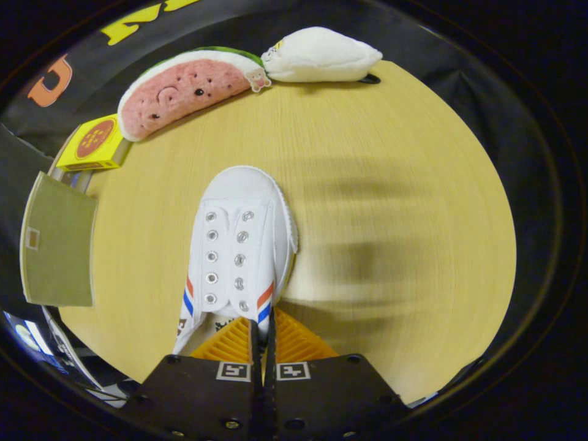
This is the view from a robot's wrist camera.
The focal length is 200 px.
The z-distance from the camera to point (435, 256) is 0.157 m.
Of point (365, 324) and point (351, 124), the one nearer the lens is point (365, 324).
The distance separating point (229, 163) and point (262, 150) is roughly 0.043 m.
A straight line from point (351, 124) to point (354, 93) would be 0.088 m long.
From the viewpoint of this photo, point (262, 150) is 0.213 m away.
